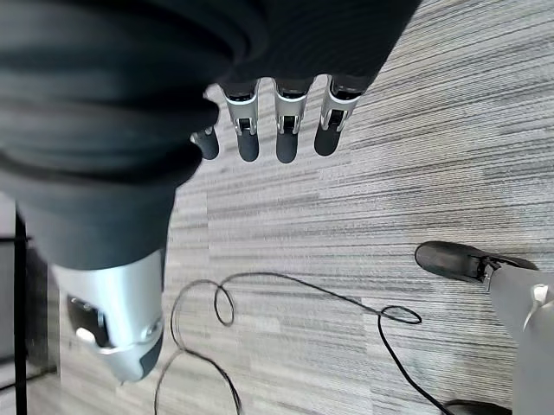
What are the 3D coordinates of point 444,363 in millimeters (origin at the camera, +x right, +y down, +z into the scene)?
(354, 280, 533)

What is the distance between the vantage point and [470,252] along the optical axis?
506mm

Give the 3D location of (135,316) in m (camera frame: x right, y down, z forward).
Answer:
(-0.036, 0.027, 0.078)

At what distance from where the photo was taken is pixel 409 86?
1.881 feet

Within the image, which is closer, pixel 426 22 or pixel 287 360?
pixel 426 22

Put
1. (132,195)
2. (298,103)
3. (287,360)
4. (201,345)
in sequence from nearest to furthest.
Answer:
1. (132,195)
2. (298,103)
3. (287,360)
4. (201,345)

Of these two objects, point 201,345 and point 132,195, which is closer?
point 132,195

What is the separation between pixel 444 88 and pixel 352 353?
59.2cm

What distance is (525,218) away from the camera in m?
0.479

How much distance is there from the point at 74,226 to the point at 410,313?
25.38 inches

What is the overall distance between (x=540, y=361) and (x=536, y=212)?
36.4 centimetres

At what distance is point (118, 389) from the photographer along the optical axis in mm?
1100

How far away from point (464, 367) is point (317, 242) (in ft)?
1.211

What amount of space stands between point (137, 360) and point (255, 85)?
122mm

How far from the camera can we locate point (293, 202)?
2.307 ft

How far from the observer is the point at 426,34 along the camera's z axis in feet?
1.835

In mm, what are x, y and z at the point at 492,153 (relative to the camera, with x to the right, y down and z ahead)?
(423, -124, 504)

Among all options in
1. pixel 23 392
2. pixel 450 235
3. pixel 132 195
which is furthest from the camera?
pixel 23 392

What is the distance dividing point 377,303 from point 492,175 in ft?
1.082

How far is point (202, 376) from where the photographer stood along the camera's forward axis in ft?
2.822

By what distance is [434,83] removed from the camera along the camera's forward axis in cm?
55.1

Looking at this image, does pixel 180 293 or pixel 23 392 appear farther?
pixel 23 392

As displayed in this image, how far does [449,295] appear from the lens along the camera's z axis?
0.535 metres
